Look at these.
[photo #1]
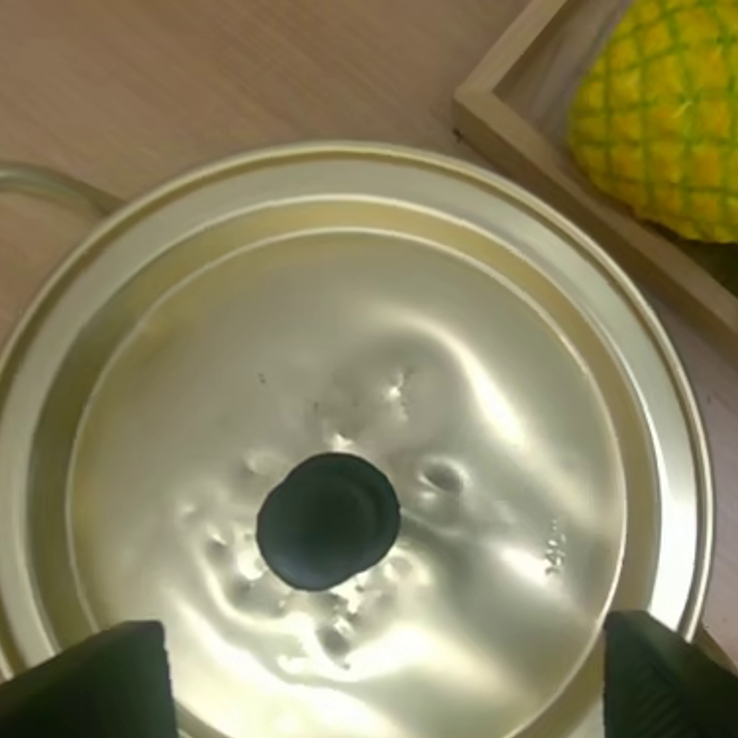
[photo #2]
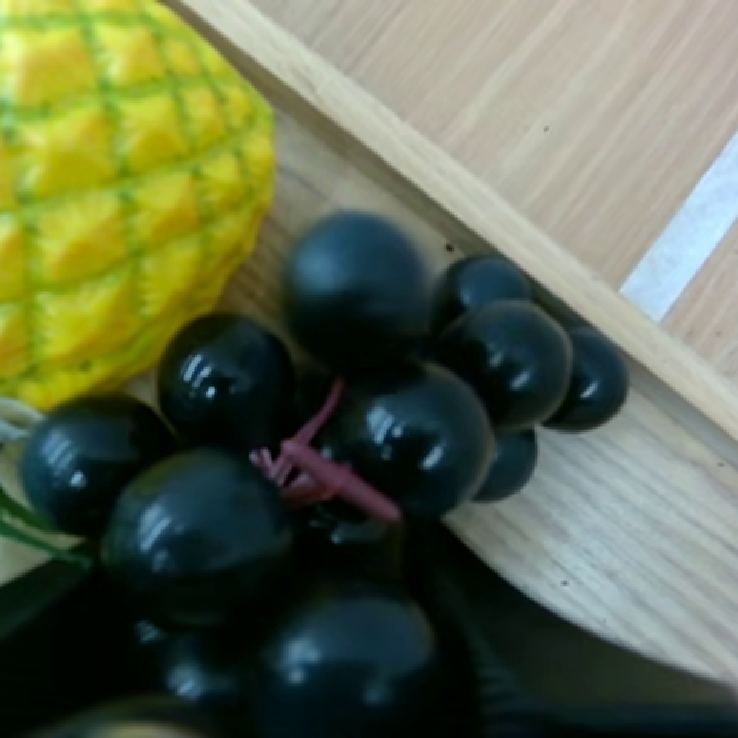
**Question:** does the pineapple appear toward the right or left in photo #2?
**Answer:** Left

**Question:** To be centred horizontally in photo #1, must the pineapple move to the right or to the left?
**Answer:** Left

